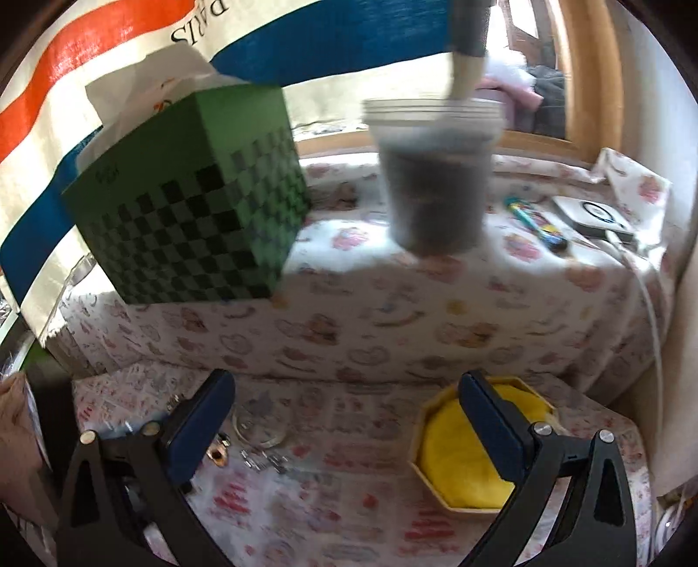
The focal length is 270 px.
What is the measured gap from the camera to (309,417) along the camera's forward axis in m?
0.242

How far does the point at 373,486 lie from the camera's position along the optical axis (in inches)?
7.14

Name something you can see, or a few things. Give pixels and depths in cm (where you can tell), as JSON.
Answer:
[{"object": "jewelry", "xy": [262, 432], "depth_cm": 23.3}, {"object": "white cable", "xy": [650, 314]}, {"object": "striped curtain", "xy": [66, 87]}, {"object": "plastic cup", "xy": [436, 175], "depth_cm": 14.0}, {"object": "green checkered tissue box", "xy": [192, 227], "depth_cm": 13.1}]

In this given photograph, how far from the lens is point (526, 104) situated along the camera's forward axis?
227 mm

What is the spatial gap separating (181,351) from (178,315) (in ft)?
0.245

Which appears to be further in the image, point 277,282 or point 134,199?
point 277,282

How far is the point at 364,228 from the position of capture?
209mm

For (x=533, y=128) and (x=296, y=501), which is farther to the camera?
(x=533, y=128)

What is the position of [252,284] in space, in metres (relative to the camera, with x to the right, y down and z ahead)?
(-0.059, -0.006, 0.160)

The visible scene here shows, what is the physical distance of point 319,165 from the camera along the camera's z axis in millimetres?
234

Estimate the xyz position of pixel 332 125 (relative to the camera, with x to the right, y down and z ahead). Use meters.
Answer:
(-0.013, -0.143, 0.195)

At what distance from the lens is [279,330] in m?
0.222

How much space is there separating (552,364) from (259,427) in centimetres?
31.7

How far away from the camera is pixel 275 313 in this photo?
0.206m

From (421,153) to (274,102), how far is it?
122 mm

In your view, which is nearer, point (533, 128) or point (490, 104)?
point (490, 104)

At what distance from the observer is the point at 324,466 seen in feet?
0.660

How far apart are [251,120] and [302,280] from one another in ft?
0.374
